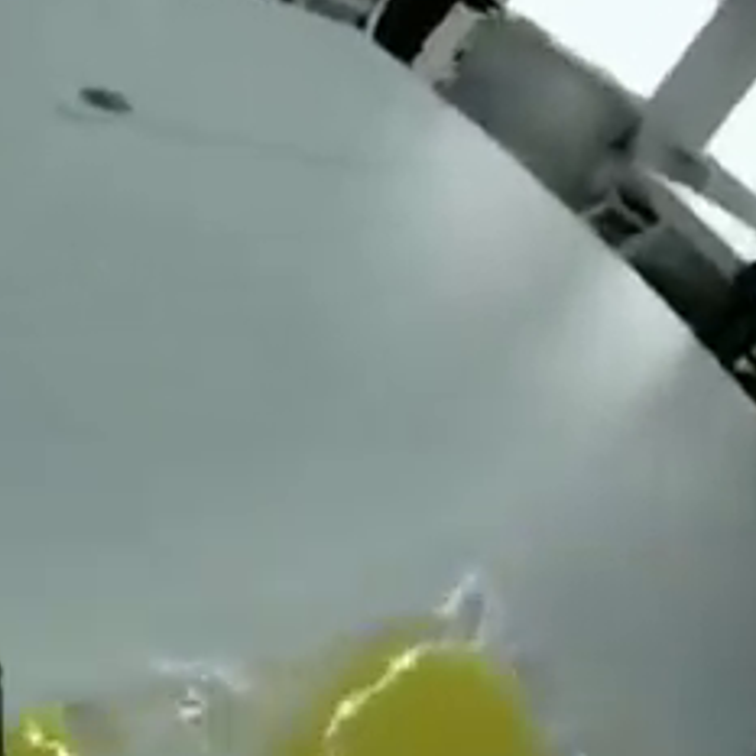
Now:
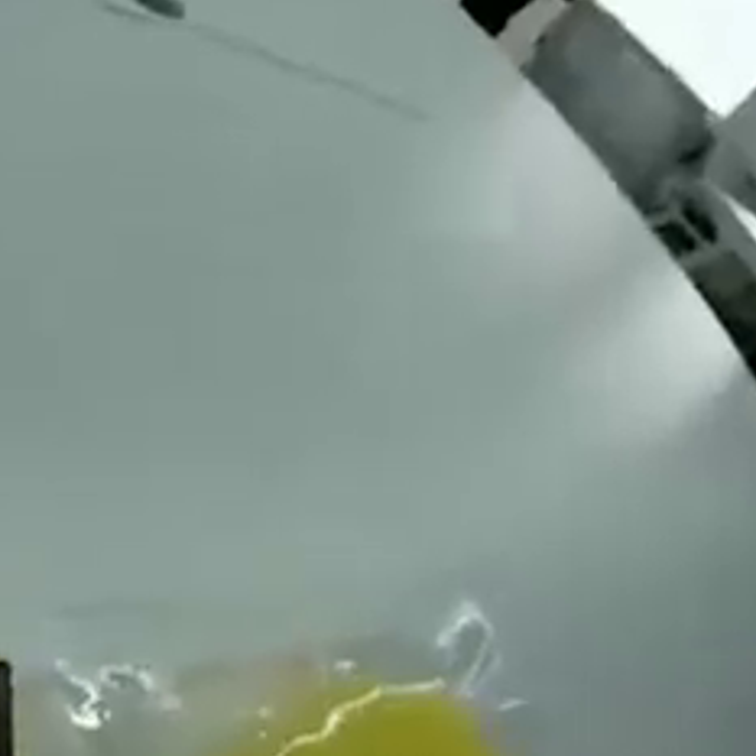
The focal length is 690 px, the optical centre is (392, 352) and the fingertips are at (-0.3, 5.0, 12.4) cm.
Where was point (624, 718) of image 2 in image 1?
[630, 659]
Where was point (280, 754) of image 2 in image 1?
[340, 712]
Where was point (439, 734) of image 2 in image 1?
[474, 682]
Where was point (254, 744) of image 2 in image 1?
[321, 704]
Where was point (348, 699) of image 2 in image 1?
[393, 659]
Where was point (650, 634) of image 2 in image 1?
[641, 588]
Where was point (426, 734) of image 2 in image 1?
[463, 683]
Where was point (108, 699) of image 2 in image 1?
[197, 691]
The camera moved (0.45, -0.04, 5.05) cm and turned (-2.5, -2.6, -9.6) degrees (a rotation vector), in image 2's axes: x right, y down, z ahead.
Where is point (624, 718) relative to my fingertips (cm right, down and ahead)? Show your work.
Match in image 1: (630, 659)
Lens distortion: too large to triangulate
Depth ≈ 26.2 cm
Right of the camera ≈ 10.3 cm
Down from the camera ≈ 16.2 cm
Offset = (right, down, depth) - fingertips = (10.3, 16.2, 26.2) - (-0.3, 5.0, 12.4) = (10.6, 11.2, 13.8) cm
Between the fingers? no
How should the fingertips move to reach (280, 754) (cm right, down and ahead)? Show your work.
Match in image 1: (340, 712)
Lens distortion: too large to triangulate
Depth ≈ 13.6 cm
Right of the camera ≈ -2.5 cm
Down from the camera ≈ 9.1 cm
Offset = (right, down, depth) - fingertips = (-2.5, 9.1, 13.6) - (-0.3, 5.0, 12.4) = (-2.2, 4.1, 1.2) cm
Between the fingers? no
